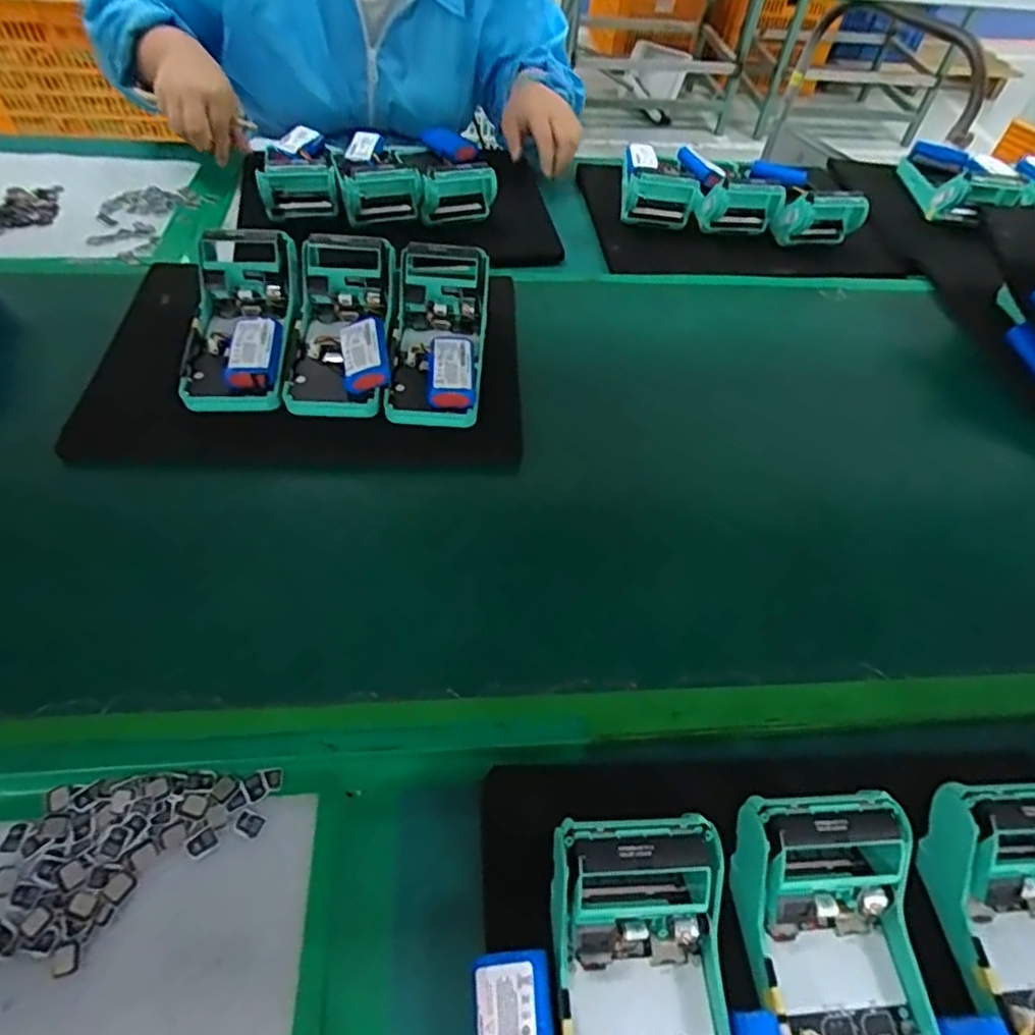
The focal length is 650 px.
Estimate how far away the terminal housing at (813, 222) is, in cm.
73.0
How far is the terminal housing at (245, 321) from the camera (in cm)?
52.8
